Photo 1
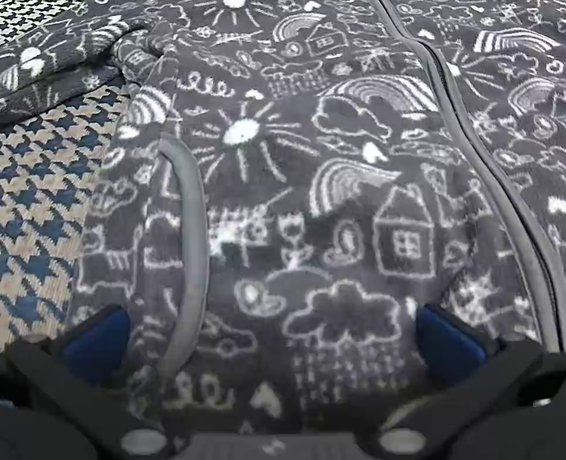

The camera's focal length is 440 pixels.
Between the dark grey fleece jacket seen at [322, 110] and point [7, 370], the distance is 168 millimetres.
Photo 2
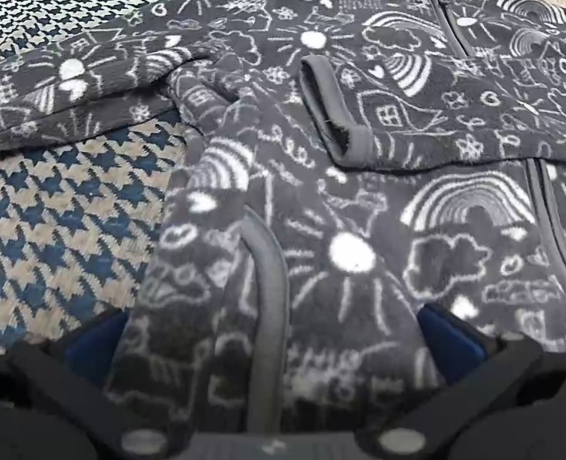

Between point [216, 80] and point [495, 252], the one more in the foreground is point [495, 252].
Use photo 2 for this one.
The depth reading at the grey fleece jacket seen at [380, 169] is 200 millimetres.
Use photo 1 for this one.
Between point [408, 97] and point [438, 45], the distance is 74 millimetres.
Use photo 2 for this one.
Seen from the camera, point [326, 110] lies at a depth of 223 millimetres.
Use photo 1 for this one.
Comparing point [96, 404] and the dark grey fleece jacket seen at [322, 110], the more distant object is the dark grey fleece jacket seen at [322, 110].
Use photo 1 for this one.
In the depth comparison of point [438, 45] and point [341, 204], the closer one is point [341, 204].
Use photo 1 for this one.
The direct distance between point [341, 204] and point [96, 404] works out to 111 millimetres.
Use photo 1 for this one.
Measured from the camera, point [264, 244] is 155 millimetres away.
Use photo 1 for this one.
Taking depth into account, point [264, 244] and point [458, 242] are 71 millimetres apart.
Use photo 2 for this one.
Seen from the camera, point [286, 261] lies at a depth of 149 millimetres.
